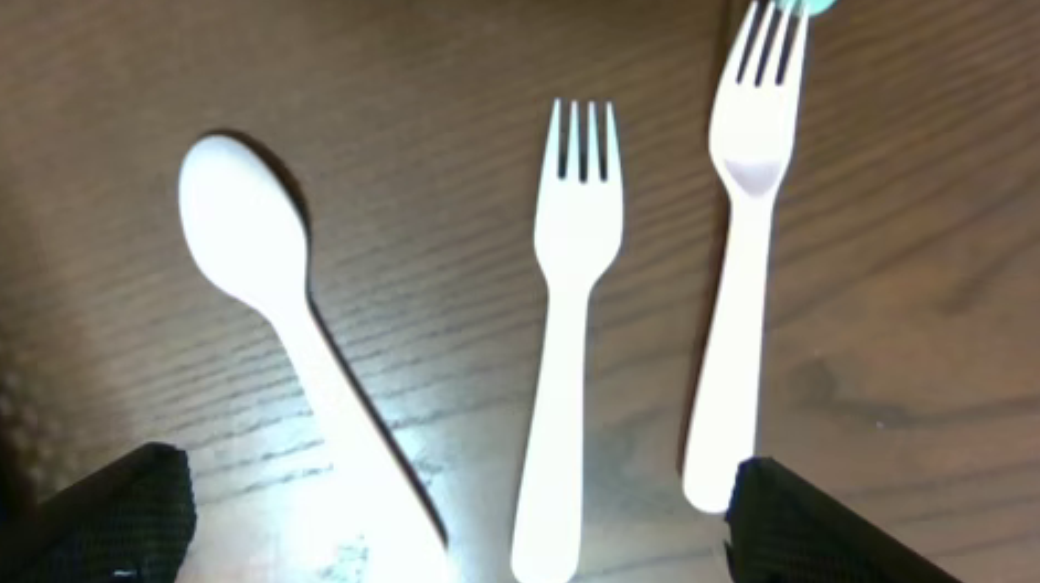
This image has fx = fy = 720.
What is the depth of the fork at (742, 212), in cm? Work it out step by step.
Real span ~ 15.9 cm
Edges: (705, 510), (768, 6)
Apparent span = sqrt((768 - 705)**2 + (510 - 6)**2) = 508 px
Distance = focal length * real span / apparent span = 720 * 15.9 / 508 = 22.5 cm
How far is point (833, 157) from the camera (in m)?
0.218
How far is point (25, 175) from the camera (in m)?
0.214
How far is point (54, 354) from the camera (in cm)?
22.4
